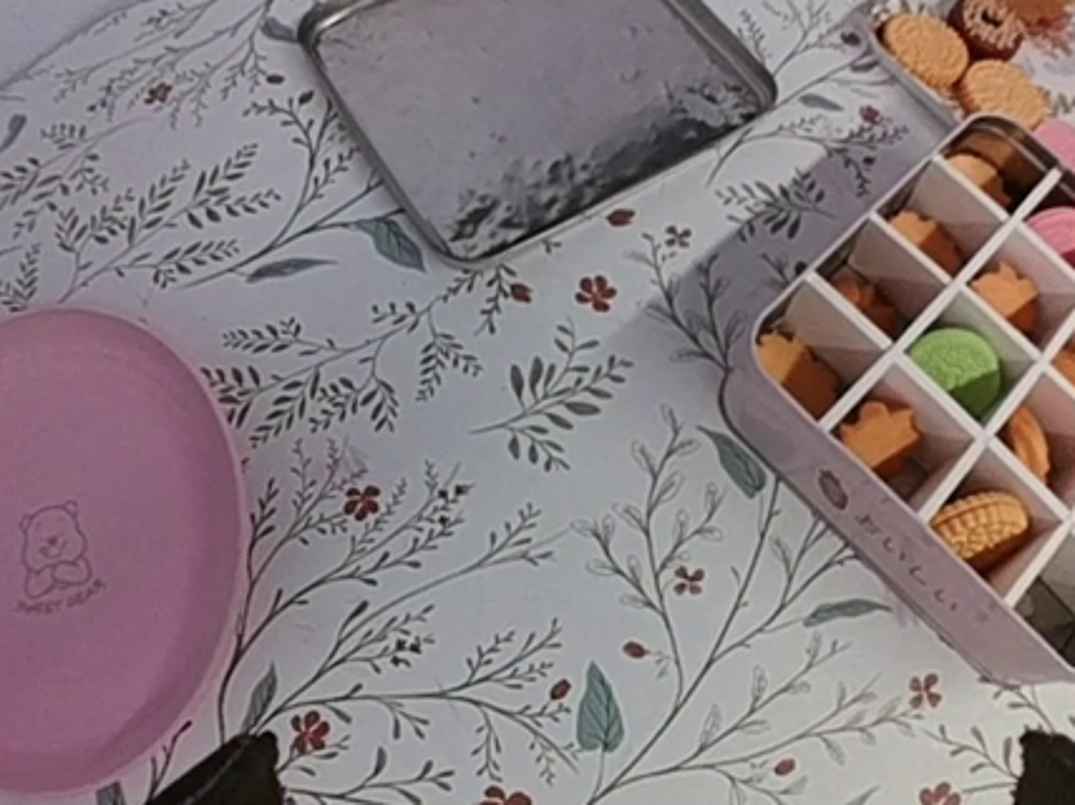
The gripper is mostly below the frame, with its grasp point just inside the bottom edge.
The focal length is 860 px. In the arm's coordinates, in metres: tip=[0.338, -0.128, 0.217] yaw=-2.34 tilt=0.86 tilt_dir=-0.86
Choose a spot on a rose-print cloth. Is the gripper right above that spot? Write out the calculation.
Rose-print cloth: pixel (600, 718)
Spot straight below the gripper: (590, 739)
Offset right in the image ≈ 0.004 m
Offset up in the image ≈ 0.008 m
Image right, in the arm's axes = (cos(yaw), sin(yaw)) = (cos(-2.34), sin(-2.34)) = (-0.696, -0.718)
Image up, in the arm's axes = (-sin(yaw), cos(yaw)) = (0.718, -0.696)
Move = offset right × image right + offset up × image up = 0.004 × (-0.696, -0.718) + 0.008 × (0.718, -0.696) = (0.003, -0.008) m
Target = tip + move = (0.338, -0.128) + (0.003, -0.008) = (0.341, -0.136) m
Distance to move = √(0.003² + (-0.008)²) = 0.009 m
Lined up (within 0.02 m)? 0.009 < 0.02, so yes
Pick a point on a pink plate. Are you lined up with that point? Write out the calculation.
Pink plate: pixel (46, 529)
Spot straight below the gripper: (590, 739)
Offset right in the image ≈ -0.227 m
Offset up in the image ≈ 0.062 m
Image right, in the arm's axes = (cos(yaw), sin(yaw)) = (cos(-2.34), sin(-2.34)) = (-0.696, -0.718)
Image up, in the arm's axes = (-sin(yaw), cos(yaw)) = (0.718, -0.696)
Move = offset right × image right + offset up × image up = -0.227 × (-0.696, -0.718) + 0.062 × (0.718, -0.696) = (0.203, 0.120) m
Target = tip + move = (0.338, -0.128) + (0.203, 0.120) = (0.541, -0.008) m
Distance to move = √(0.203² + 0.120²) = 0.236 m
Lined up (within 0.02 m)? 0.236 ≥ 0.02, so no
